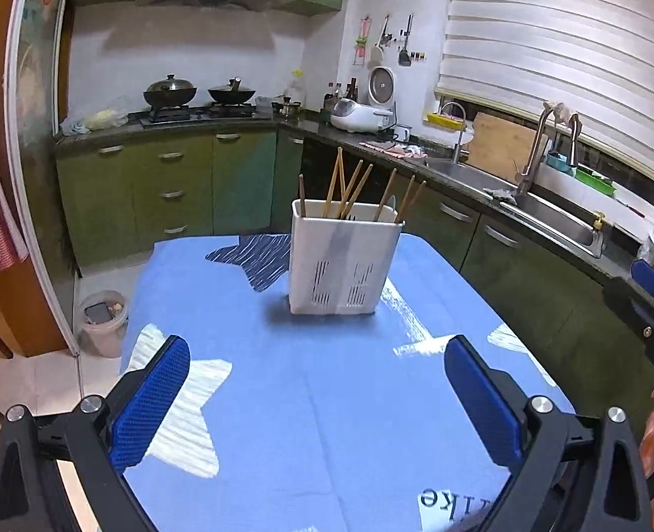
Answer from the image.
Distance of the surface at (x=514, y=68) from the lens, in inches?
Somewhere near 42.8 inches.
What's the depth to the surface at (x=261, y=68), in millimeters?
Roughly 1906 millimeters from the viewpoint.
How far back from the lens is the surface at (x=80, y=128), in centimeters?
It's roughly 114.3 centimeters from the lens.
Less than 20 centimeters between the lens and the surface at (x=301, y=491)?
No.
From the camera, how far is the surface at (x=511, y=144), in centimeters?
117.8 centimeters or so.
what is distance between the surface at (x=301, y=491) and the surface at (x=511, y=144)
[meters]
It comes to 1.500 meters.
